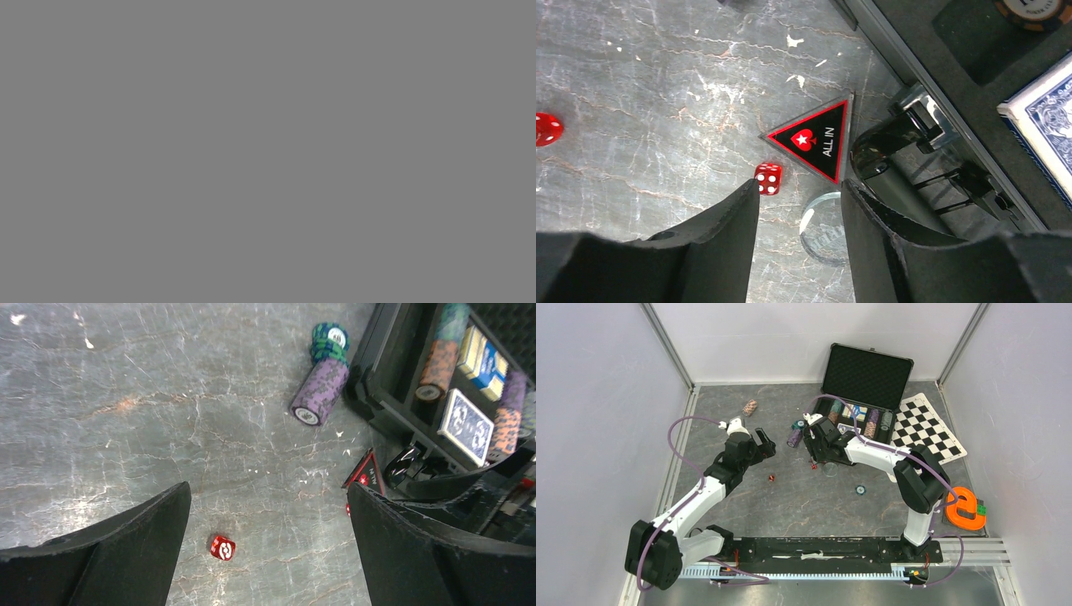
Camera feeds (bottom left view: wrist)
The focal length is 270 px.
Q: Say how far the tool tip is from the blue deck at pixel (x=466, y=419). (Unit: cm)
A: That's about 33 cm.
